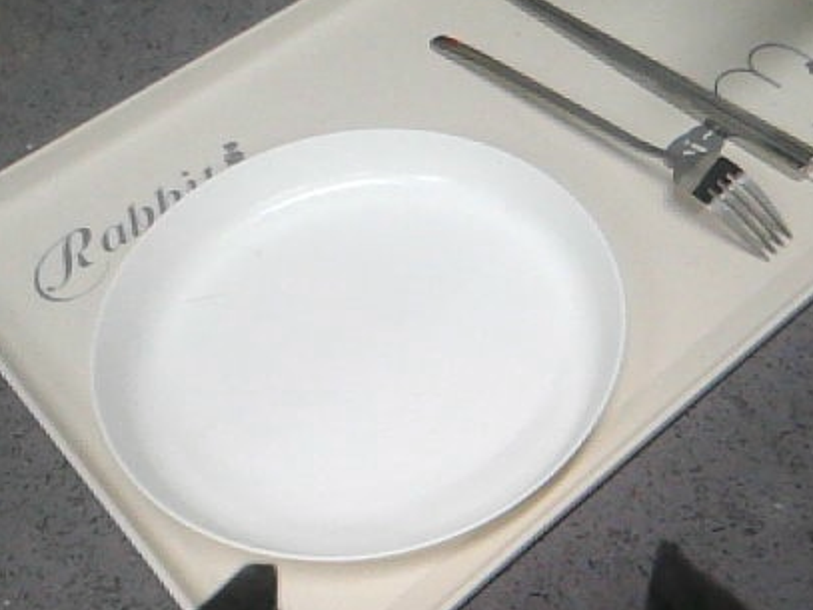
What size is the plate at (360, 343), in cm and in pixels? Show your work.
Physical span ≈ 18.3 cm
Edge pixels: (94, 345), (622, 345)
Apparent span = 622 - 94 = 528 px
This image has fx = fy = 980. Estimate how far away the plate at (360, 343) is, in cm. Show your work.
Distance = focal length × physical span / apparent span = 980 × 18.3 / 528 = 34.0 cm
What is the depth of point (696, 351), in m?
0.345
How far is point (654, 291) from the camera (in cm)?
36.0
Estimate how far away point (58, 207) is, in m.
0.403
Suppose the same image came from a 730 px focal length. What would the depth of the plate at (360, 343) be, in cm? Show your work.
Distance = focal length × physical span / apparent span = 730 × 18.3 / 528 = 25.3 cm
